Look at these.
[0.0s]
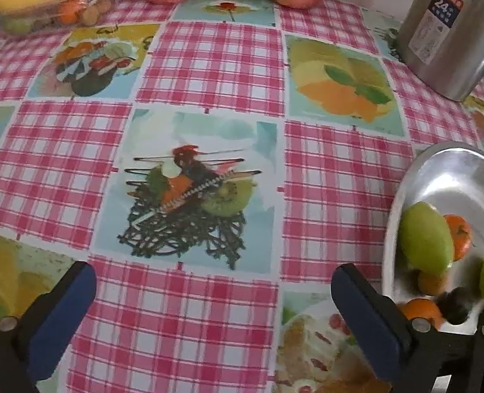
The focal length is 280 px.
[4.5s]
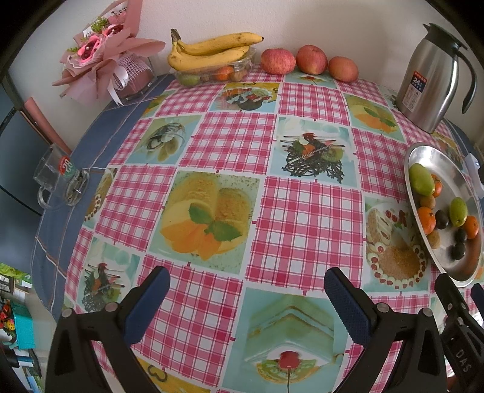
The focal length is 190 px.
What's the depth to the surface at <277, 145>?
Roughly 0.242 meters
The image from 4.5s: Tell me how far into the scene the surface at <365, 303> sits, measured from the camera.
Roughly 0.064 meters
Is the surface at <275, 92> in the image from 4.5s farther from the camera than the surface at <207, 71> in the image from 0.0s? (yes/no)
Yes
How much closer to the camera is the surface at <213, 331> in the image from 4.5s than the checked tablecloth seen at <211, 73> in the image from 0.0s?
0.073 meters
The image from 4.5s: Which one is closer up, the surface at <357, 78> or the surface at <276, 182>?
The surface at <276, 182>
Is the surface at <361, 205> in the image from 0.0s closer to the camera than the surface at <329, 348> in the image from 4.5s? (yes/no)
No
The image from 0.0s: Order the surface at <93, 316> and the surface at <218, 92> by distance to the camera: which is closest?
The surface at <93, 316>
